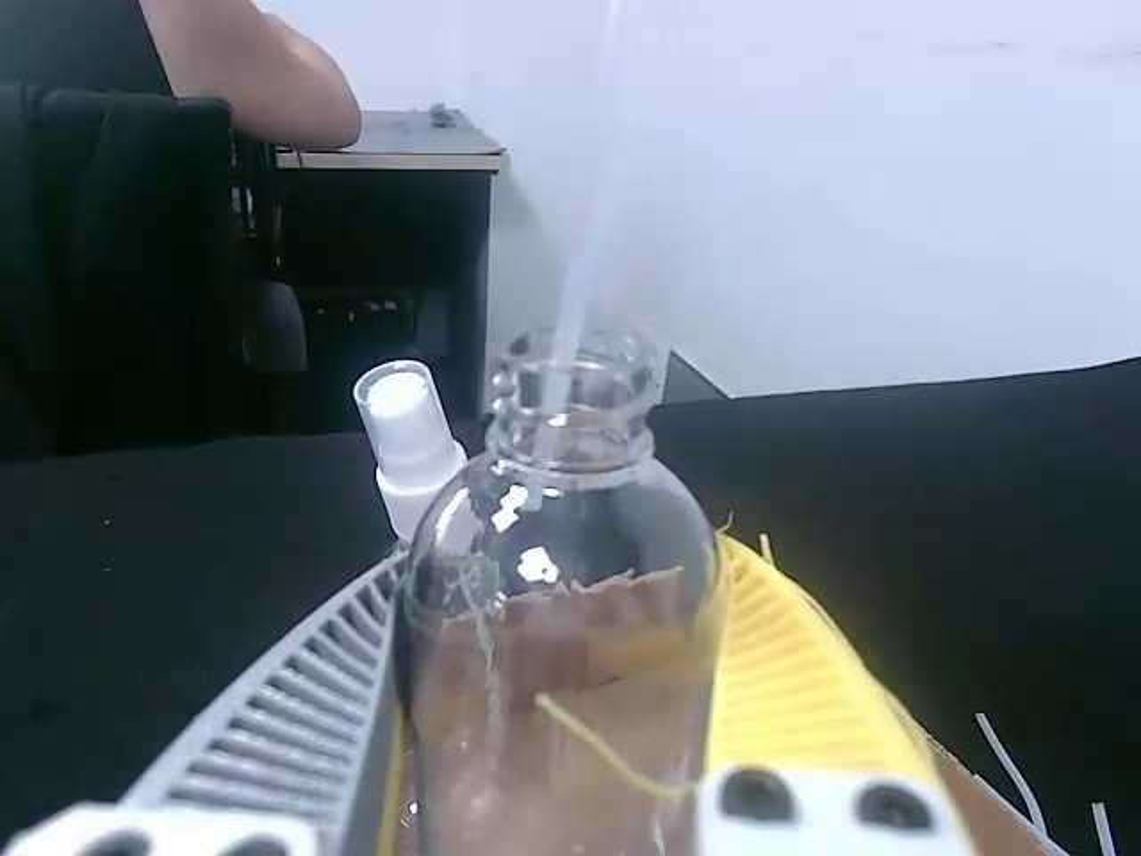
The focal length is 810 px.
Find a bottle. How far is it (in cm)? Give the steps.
Location: (560, 592)
Endpoints: (398, 593), (719, 593)
Size in the image = 719 − 398 = 321 px
Real size ≈ 4.1 cm
Distance from the camera = focal length × real size / size in the image = 810 × 4.1 / 321 = 10.3 cm
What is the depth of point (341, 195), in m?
1.434
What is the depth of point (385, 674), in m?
0.099
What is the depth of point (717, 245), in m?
1.264
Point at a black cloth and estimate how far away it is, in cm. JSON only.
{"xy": [956, 518], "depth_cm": 44.8}
